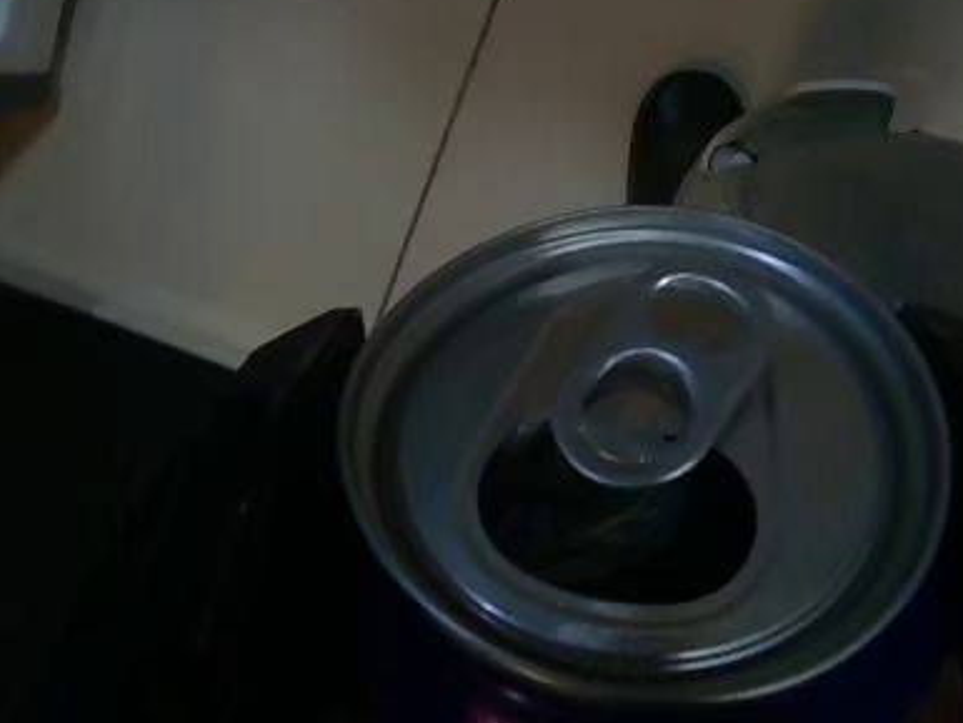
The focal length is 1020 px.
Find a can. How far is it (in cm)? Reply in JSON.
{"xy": [589, 641], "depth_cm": 7.0}
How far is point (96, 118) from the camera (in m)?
0.657
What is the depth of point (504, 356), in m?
0.090
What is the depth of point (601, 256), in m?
0.097
